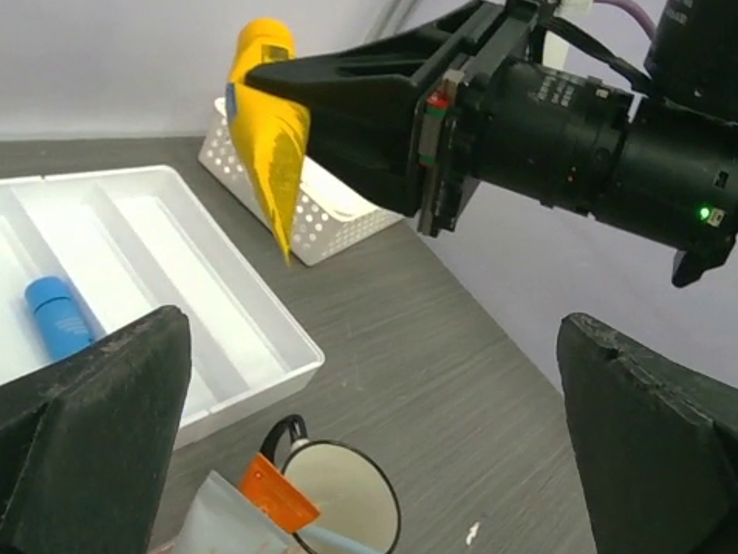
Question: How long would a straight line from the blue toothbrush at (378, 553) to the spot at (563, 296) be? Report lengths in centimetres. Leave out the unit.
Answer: 51.2

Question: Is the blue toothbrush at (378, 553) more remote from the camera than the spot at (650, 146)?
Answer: Yes

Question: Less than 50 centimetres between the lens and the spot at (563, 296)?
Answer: No

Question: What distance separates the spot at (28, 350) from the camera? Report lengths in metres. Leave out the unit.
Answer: 0.509

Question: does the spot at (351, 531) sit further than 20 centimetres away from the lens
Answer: Yes

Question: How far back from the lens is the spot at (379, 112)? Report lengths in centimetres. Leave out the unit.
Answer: 26.8

